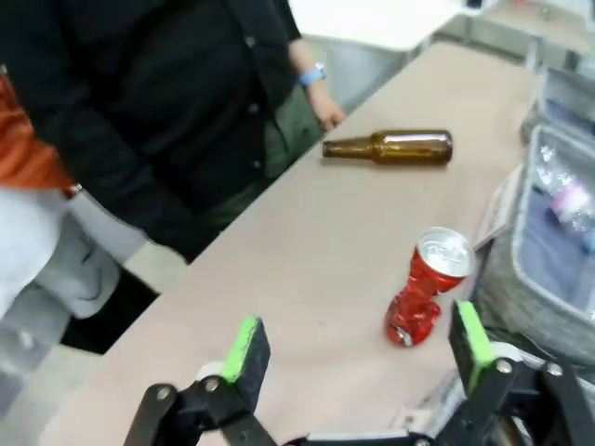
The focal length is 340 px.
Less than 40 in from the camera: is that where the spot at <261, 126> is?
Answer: Yes
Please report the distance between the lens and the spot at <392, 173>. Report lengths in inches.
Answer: Roughly 19 in from the viewpoint.
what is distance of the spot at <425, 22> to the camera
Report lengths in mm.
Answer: 886 mm, roughly.
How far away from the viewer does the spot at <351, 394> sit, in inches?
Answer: The spot at <351, 394> sits about 12 in away.
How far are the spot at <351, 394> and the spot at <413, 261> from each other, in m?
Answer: approx 0.15 m
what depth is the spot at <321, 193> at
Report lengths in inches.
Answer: Roughly 18 in from the viewpoint.
